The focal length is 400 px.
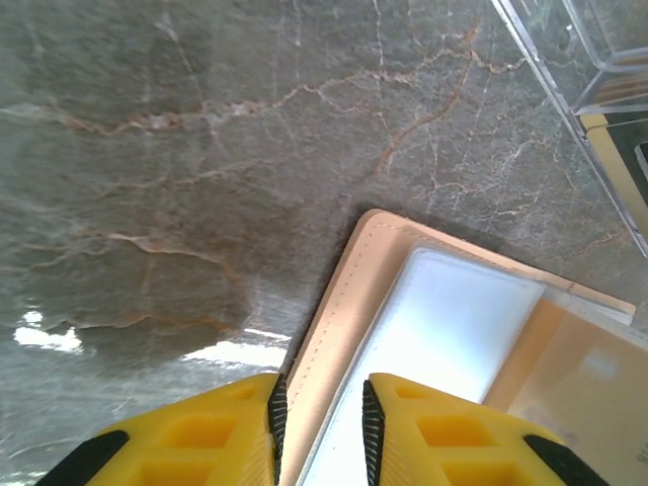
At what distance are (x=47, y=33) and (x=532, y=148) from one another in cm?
12.3

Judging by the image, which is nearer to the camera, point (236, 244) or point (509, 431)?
point (509, 431)

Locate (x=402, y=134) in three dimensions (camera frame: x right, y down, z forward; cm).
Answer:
(2.1, -2.8, 10.0)

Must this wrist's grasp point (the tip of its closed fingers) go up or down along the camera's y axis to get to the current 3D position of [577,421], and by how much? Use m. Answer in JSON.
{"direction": "down", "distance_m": 0.020}

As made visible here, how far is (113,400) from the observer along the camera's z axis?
0.096 m

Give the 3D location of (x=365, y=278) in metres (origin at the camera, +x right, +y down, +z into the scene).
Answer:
(0.013, 0.010, 0.109)

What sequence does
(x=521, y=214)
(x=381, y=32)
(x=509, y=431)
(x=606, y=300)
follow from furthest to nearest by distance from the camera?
(x=606, y=300), (x=521, y=214), (x=381, y=32), (x=509, y=431)

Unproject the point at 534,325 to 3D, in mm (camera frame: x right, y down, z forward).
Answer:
(77, 29, 141)

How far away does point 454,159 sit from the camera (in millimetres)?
110

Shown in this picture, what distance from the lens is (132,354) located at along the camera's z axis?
9.3 centimetres

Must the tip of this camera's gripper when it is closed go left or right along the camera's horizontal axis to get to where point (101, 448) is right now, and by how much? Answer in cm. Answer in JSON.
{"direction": "left", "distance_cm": 3.4}

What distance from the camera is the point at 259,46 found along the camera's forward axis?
0.080 meters

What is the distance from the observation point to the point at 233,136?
0.084 meters

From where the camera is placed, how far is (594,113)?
11.5 centimetres

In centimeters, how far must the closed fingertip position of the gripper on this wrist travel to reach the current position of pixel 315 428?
3.6

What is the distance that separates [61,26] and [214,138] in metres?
0.031

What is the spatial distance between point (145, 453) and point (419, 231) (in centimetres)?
8.2

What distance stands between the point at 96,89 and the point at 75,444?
83mm

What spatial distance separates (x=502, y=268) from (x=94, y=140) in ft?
0.388

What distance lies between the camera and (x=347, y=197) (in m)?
0.101

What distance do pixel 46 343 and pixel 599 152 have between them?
164 mm

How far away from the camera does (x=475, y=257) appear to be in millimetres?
123

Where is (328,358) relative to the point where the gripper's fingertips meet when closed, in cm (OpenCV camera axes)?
(0.2, -0.2, 2.1)

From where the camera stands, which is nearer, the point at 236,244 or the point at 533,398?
the point at 236,244

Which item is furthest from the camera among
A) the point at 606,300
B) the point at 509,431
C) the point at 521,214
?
the point at 606,300

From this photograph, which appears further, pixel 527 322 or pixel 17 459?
pixel 527 322

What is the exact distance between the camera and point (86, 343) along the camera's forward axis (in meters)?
0.088
